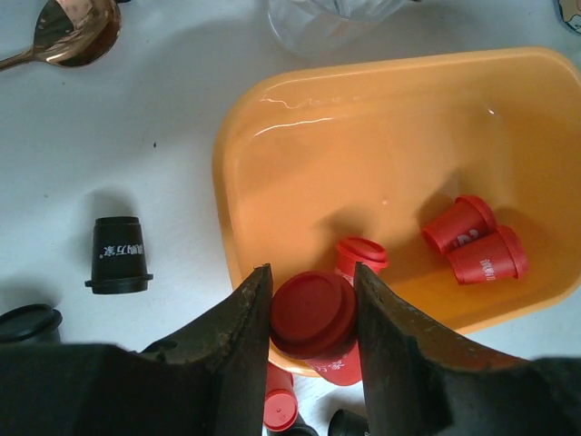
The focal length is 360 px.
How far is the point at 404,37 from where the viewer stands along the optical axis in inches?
9.98

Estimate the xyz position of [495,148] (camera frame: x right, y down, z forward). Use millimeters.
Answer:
(162, -56, 281)

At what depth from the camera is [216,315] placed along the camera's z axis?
0.310 feet

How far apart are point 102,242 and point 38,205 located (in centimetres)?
5.1

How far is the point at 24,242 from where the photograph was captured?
20.7 centimetres

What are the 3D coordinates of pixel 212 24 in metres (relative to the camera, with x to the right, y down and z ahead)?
(-0.049, -0.122, 0.221)

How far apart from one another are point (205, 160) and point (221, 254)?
62 mm

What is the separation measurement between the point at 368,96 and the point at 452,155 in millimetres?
91

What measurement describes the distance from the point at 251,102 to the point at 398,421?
14.2cm

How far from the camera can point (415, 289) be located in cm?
26.6

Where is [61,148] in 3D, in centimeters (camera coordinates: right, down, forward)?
(-13.5, -4.2, 20.7)

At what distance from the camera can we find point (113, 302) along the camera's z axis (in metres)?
0.222

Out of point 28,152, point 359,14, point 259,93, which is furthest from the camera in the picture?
point 359,14

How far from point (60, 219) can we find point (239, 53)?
15.0 cm

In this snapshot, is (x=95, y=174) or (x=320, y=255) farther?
(x=320, y=255)

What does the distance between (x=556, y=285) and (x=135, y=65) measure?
30.6 centimetres

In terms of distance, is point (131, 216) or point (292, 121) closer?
point (131, 216)

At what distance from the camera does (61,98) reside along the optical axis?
20.5cm

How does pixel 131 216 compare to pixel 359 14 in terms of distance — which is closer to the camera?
pixel 131 216

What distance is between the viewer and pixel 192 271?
23.2 centimetres

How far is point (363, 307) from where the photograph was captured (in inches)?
4.60

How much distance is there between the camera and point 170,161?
0.222m

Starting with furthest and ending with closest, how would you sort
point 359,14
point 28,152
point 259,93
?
point 359,14
point 28,152
point 259,93
